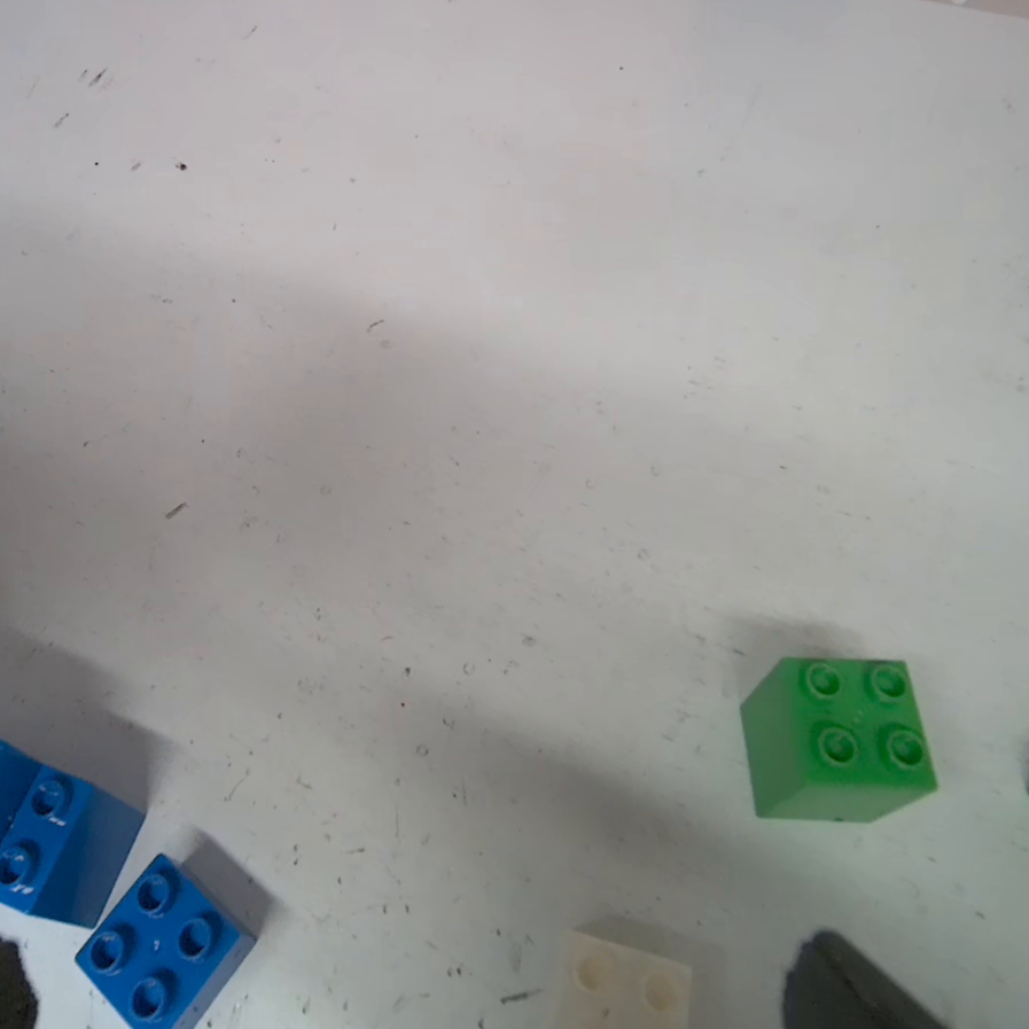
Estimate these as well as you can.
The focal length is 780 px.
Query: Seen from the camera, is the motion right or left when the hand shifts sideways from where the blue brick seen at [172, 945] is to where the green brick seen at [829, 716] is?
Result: Right.
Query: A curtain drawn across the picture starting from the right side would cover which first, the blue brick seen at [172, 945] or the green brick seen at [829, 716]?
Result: The green brick.
